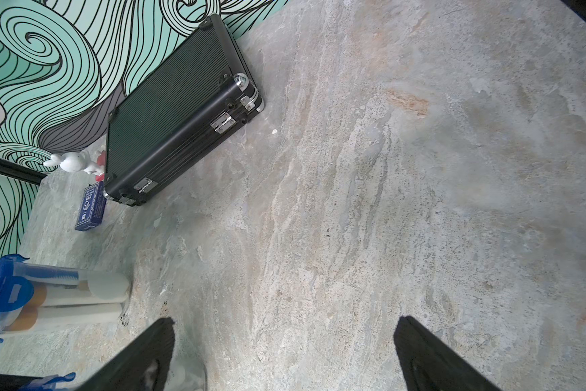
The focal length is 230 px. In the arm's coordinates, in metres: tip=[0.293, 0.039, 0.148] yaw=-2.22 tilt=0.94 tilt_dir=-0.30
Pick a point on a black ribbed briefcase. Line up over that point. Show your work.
Black ribbed briefcase: at (174, 108)
Where the gripper would land: (347, 316)
Offset right in the picture ≈ -0.225 m
Offset up in the picture ≈ 0.274 m
Picture right, in the arm's axes = (cos(yaw), sin(yaw)) = (cos(-2.22), sin(-2.22)) = (-0.605, -0.797)
Picture up, in the arm's axes = (-sin(yaw), cos(yaw)) = (0.797, -0.605)
Move = offset right · picture right + offset up · picture up = -0.225 · (-0.605, -0.797) + 0.274 · (0.797, -0.605) = (0.355, 0.014) m
Target = tip + move = (0.293, 0.039) + (0.355, 0.014) = (0.648, 0.053) m
Distance to move = √(0.355² + 0.014²) = 0.355 m
Lined up before moving (within 0.02 m)? 0.355 ≥ 0.02, so no
